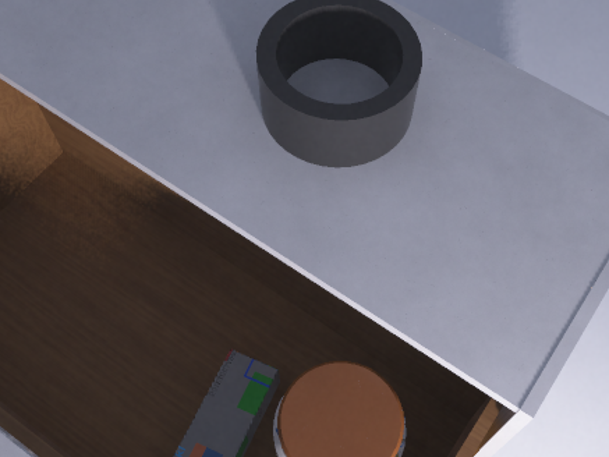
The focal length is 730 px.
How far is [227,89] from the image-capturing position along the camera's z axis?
0.492 m

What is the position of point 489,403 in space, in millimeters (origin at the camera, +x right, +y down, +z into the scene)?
(110, 104, 426)

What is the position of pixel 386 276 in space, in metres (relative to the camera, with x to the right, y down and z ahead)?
(0.048, 0.028, 0.425)

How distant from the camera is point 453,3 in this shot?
0.966 meters

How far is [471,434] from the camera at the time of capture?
0.418 metres

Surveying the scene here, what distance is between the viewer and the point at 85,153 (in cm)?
61.9

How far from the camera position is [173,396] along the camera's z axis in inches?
21.58

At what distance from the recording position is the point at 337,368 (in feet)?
1.453

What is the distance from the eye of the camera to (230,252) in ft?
1.910

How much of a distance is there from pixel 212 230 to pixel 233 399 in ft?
0.432

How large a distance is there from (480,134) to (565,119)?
59 mm

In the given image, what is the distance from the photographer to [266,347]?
0.566 meters

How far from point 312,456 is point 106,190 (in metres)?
0.322

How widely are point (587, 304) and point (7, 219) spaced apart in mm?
461

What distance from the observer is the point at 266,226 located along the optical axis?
0.442 m

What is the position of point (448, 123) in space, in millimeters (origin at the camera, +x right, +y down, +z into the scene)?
(94, -68, 478)
